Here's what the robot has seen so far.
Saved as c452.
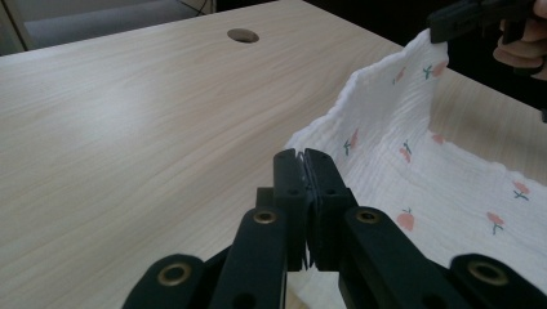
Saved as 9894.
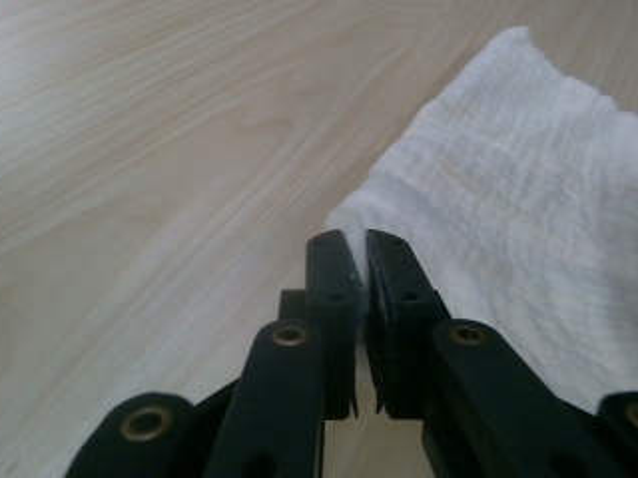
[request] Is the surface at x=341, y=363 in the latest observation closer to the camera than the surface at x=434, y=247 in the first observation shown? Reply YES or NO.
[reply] YES
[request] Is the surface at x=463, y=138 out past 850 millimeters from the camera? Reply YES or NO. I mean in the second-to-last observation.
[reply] NO
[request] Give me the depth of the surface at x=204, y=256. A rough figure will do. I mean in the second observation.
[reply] 162 millimeters
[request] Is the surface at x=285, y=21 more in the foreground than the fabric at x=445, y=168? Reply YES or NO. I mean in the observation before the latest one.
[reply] NO
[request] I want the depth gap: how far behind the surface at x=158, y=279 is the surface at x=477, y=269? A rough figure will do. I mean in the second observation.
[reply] 28 millimeters
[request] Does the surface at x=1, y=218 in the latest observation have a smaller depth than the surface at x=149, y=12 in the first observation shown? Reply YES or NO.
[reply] YES
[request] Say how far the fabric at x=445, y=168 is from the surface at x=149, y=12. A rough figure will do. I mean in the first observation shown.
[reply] 1722 millimeters
